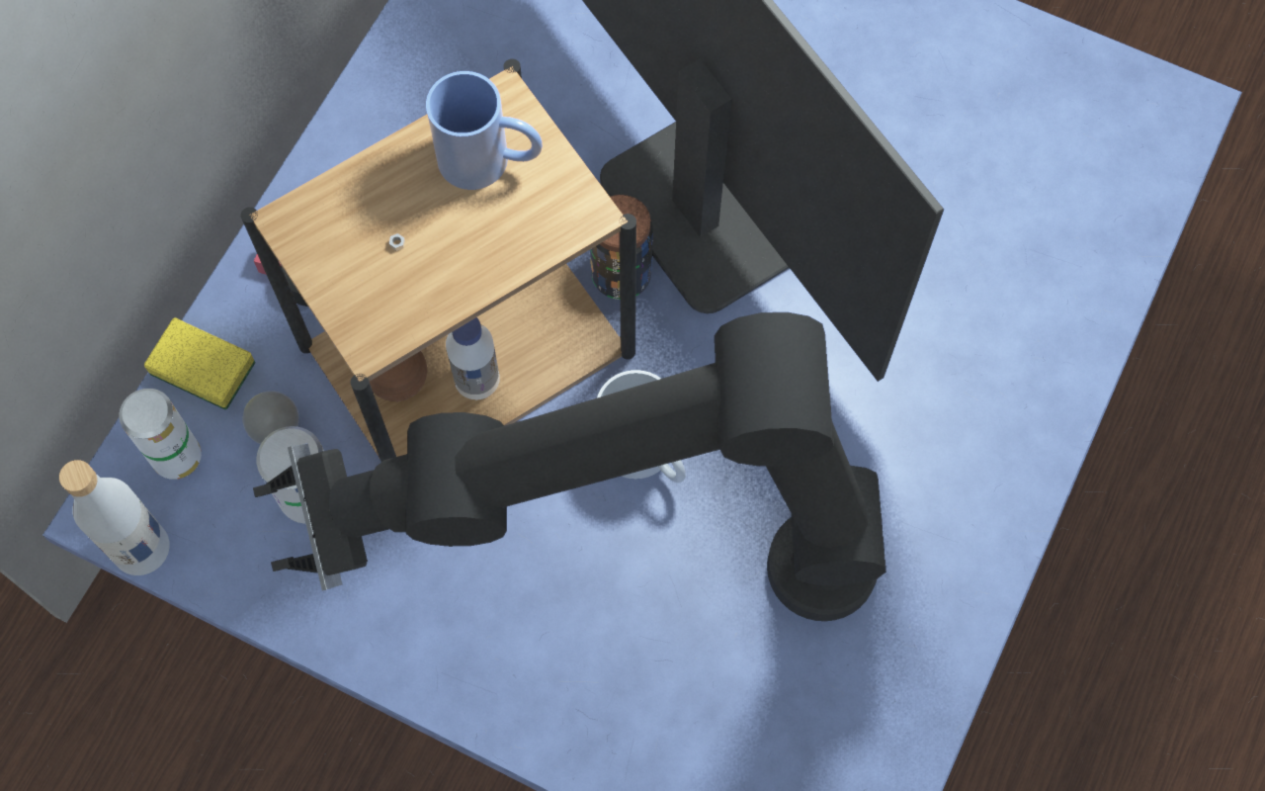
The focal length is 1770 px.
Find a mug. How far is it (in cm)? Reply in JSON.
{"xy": [469, 113], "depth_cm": 163.2}
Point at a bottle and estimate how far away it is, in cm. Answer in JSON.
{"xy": [115, 519], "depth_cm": 168.6}
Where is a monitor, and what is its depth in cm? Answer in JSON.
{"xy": [772, 164], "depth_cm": 171.5}
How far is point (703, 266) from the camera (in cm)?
194.3
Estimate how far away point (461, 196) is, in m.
1.636
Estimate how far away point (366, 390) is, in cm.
157.1
